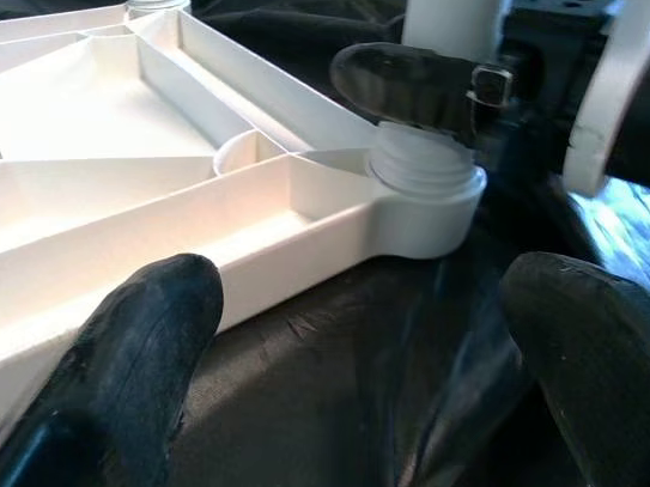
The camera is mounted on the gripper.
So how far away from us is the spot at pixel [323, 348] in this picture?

I'd estimate 163 millimetres.

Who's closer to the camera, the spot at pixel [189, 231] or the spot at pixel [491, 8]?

It looks like the spot at pixel [491, 8] is nearer.

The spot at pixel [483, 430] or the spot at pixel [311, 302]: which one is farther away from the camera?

The more distant is the spot at pixel [311, 302].

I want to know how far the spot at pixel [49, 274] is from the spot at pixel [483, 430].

Straight line: 142 millimetres.

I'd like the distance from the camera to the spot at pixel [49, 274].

Close to 150 millimetres.

